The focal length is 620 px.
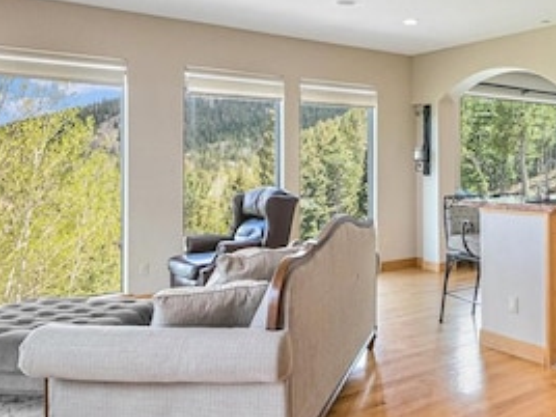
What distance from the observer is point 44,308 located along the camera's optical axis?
13.2ft

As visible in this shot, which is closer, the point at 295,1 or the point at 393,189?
the point at 295,1

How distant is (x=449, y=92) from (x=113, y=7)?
379 centimetres

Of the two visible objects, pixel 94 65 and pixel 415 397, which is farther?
pixel 94 65

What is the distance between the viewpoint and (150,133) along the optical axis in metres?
6.04

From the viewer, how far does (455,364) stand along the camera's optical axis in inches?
156

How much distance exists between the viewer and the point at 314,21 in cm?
590

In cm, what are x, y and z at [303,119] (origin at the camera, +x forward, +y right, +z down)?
(697, 32, -101)

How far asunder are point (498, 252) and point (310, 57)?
355 cm

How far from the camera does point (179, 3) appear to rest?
5442 mm

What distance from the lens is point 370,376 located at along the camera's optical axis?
12.6 feet

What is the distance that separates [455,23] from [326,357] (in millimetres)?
3954

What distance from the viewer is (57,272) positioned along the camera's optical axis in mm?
5905

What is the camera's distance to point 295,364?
258 cm

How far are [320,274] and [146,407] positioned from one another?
0.88 meters

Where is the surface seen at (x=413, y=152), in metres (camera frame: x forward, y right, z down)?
(7.67, 1.74, -0.71)

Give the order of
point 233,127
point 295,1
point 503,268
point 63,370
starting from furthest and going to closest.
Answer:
1. point 233,127
2. point 295,1
3. point 503,268
4. point 63,370

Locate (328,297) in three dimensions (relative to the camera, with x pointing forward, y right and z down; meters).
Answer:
(3.09, 0.27, 0.43)

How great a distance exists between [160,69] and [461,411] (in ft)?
13.9

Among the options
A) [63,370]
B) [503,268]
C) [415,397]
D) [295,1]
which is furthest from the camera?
[295,1]

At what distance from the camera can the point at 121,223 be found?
6.00m

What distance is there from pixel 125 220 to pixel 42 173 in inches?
30.7

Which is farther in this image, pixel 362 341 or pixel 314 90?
pixel 314 90
